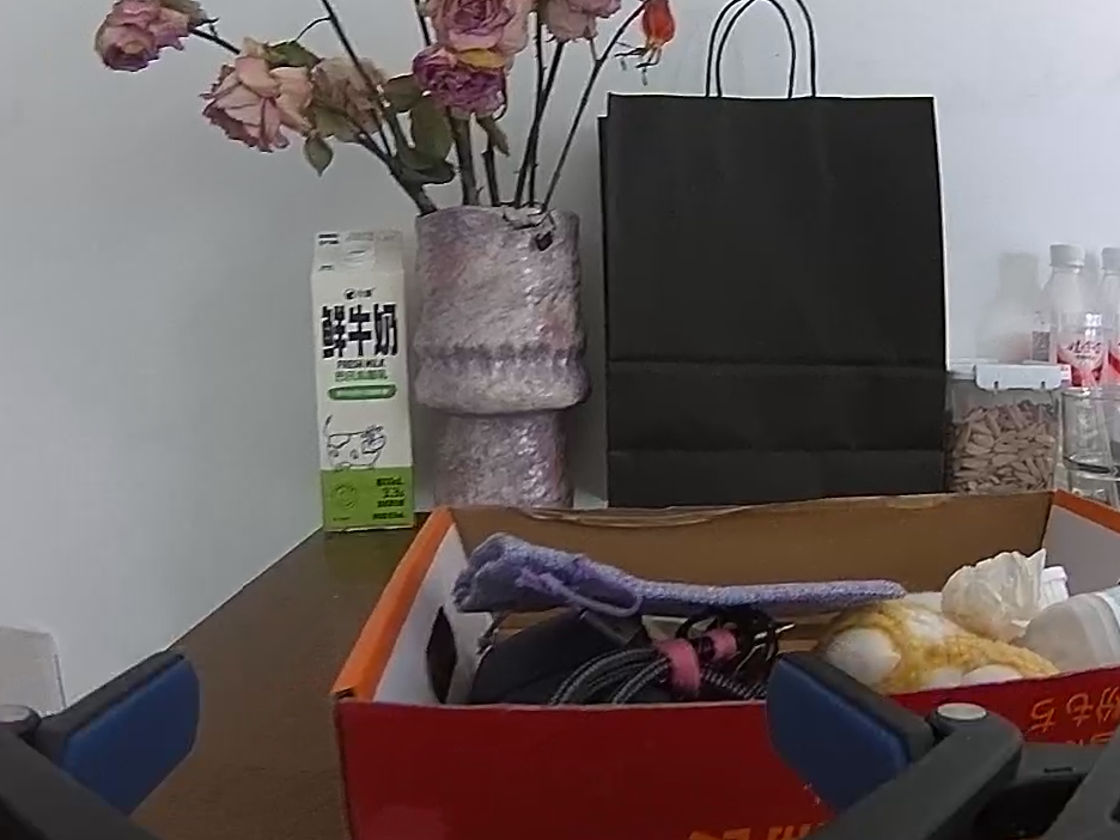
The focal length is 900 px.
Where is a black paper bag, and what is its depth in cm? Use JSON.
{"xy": [774, 235], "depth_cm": 60.7}
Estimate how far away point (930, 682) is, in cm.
25.5
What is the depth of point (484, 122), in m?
0.582
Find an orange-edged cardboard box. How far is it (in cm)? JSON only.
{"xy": [515, 802], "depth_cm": 20.7}
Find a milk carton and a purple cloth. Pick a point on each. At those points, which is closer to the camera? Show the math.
Milk carton: pixel (361, 327), depth ~ 66.8 cm
Purple cloth: pixel (507, 576), depth ~ 27.1 cm
Compare the depths: 27.1 < 66.8
Closer: purple cloth
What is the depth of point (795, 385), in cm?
61.1
